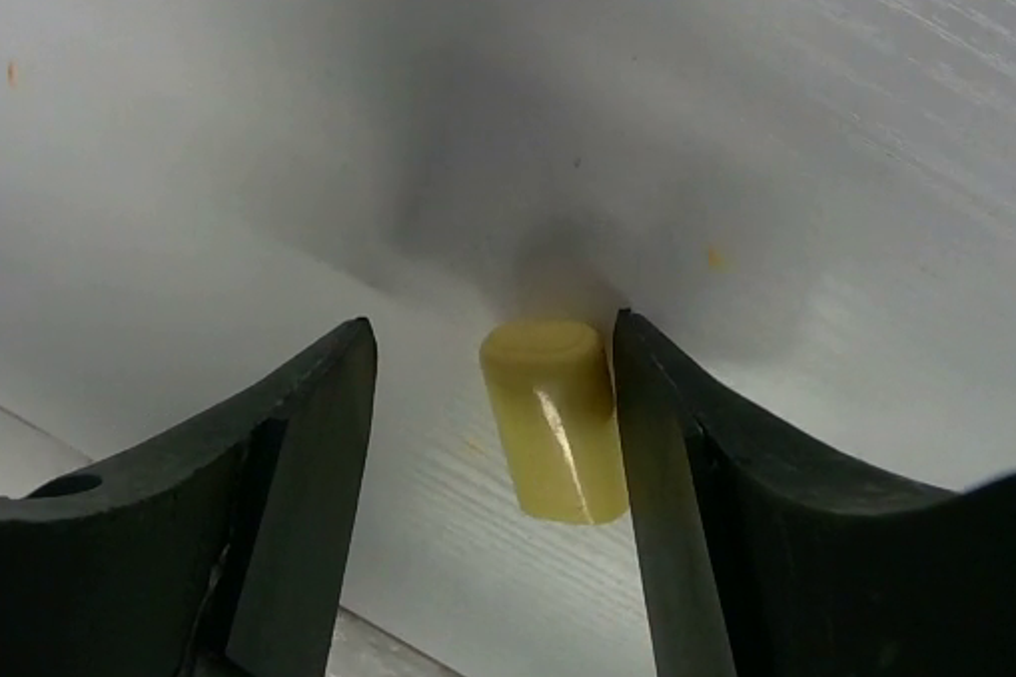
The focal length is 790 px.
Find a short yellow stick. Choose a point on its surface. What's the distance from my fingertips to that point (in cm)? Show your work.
Where the fingertips would meet: at (493, 333), depth ≈ 14.9 cm
Short yellow stick: at (557, 416), depth ≈ 14.6 cm
Ahead = object depth - fingertip depth = 14.6 - 14.9 = -0.3 cm
Right of the fingertips ≈ 1.2 cm
Down from the fingertips ≈ 1.5 cm
Straight-line distance = √(ahead² + right² + down²) = √((-0.3)² + 1.2² + 1.5²) = 1.9 cm
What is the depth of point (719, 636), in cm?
7.0
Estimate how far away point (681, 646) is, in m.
0.088
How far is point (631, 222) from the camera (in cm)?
14.2
